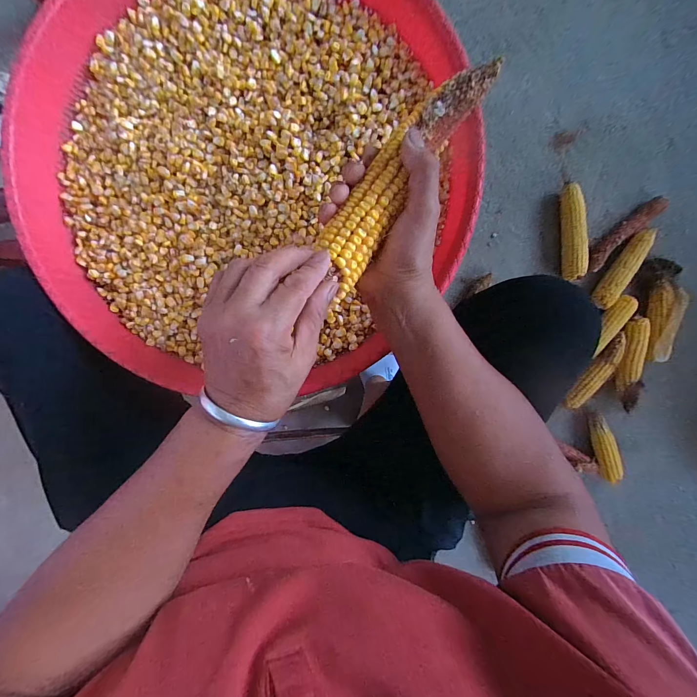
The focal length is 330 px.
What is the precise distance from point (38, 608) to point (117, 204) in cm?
35.9

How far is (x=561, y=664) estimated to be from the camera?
0.574 ft

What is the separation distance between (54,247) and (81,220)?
41mm

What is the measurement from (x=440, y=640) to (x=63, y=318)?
0.422 metres

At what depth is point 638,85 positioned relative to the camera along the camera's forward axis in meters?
0.726

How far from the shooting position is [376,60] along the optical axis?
0.344m

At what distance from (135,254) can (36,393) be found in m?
0.173

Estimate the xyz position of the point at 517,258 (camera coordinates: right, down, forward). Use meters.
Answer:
(0.395, -0.210, 0.768)

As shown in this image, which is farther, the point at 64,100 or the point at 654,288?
the point at 654,288

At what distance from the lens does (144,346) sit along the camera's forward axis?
364 mm

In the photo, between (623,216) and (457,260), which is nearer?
(457,260)

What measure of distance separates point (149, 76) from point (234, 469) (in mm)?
420

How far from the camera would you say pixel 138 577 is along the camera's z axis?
0.217m

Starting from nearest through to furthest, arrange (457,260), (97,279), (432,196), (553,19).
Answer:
(432,196) < (457,260) < (97,279) < (553,19)

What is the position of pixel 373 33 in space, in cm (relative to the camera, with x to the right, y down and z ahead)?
(2.6, -32.9, 34.2)

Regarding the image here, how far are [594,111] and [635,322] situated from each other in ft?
1.557

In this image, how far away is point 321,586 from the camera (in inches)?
8.84

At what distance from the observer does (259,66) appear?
348 mm

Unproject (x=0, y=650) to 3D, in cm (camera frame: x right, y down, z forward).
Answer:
(-19.9, 17.3, 18.8)

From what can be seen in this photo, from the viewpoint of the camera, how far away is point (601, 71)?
28.56 inches

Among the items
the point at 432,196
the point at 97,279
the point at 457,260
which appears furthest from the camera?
the point at 97,279

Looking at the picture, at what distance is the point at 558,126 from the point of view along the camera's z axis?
28.64 inches

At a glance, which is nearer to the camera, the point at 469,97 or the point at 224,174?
the point at 469,97
